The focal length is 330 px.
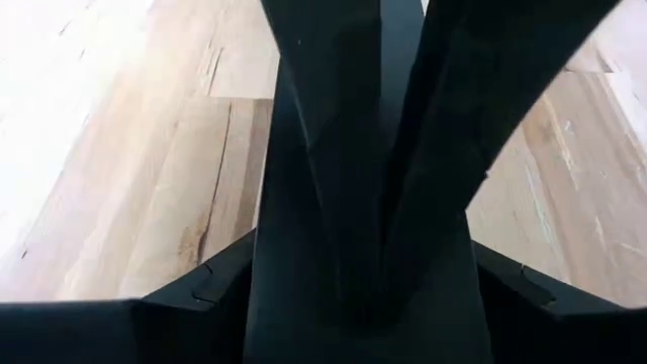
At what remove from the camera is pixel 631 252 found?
123 millimetres

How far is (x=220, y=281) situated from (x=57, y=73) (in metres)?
0.181

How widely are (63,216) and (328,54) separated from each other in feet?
0.458

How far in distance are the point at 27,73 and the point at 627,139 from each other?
30.1cm

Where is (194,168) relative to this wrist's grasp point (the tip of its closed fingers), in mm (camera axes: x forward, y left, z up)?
(32, 67, 27)

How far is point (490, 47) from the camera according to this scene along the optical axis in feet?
0.132

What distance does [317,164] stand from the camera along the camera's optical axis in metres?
0.056

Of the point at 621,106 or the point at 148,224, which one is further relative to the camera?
the point at 621,106

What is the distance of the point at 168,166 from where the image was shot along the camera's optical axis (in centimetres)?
14.2

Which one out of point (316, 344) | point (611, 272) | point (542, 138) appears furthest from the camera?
point (542, 138)

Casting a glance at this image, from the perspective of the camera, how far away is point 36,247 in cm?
12.6

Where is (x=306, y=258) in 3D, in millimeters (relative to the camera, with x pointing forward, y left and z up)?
(71, 4, -16)

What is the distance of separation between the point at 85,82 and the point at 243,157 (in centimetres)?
10.1

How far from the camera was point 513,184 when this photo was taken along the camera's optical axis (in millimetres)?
138

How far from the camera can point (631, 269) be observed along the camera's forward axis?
12.0cm

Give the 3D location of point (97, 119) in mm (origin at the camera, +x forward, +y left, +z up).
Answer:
(156, 110, 32)

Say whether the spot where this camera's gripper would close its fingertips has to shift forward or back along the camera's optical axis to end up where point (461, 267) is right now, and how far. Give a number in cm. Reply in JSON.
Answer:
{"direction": "back", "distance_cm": 3.5}

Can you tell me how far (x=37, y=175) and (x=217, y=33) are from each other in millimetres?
116

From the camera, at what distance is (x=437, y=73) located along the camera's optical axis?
45mm

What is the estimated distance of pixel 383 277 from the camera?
0.064 metres

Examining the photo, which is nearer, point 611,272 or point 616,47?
point 611,272

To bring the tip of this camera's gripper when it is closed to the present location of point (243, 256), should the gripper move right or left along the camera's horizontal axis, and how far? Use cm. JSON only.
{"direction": "left", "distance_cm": 3.0}

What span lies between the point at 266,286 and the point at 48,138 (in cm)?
14.8

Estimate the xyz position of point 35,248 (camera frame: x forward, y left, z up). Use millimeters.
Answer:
(126, 113, -24)

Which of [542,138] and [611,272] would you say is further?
[542,138]

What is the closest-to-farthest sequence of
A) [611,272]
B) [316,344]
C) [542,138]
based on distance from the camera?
[316,344] < [611,272] < [542,138]

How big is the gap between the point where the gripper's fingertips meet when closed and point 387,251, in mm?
49
